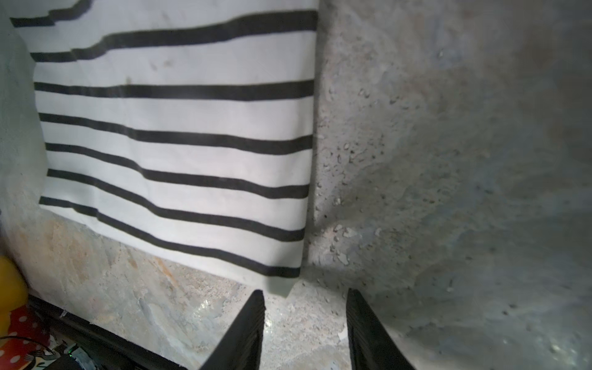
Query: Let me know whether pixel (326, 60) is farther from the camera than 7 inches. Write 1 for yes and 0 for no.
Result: 0
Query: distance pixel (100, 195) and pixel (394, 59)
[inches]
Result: Approx. 7.7 inches
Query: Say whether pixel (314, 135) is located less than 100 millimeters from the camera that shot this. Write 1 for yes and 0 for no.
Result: 1
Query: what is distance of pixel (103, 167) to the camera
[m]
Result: Approx. 0.129 meters
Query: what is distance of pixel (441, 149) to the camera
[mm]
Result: Approx. 69 millimeters
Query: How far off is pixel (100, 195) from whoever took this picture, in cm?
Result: Approx. 14.6 centimeters
